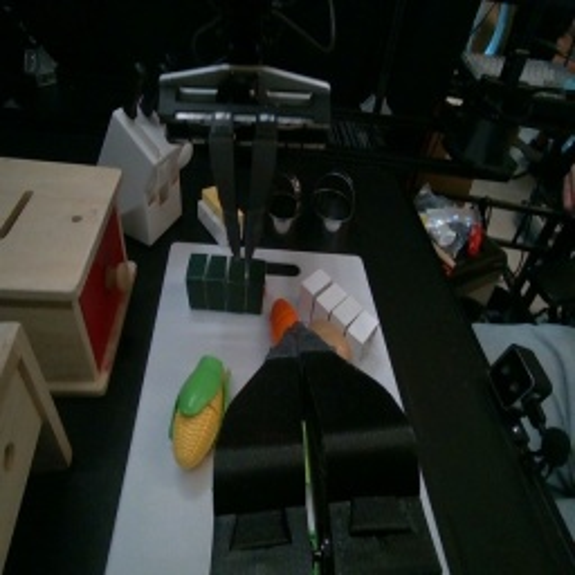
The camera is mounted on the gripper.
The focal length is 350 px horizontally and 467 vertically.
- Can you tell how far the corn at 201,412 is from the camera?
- Around 295mm
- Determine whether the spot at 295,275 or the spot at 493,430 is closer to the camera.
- The spot at 493,430
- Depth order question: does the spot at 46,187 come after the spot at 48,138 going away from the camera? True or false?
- False
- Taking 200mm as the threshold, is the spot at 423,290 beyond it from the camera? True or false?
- True
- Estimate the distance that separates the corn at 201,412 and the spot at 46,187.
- Around 213mm
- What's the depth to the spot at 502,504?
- Around 324mm
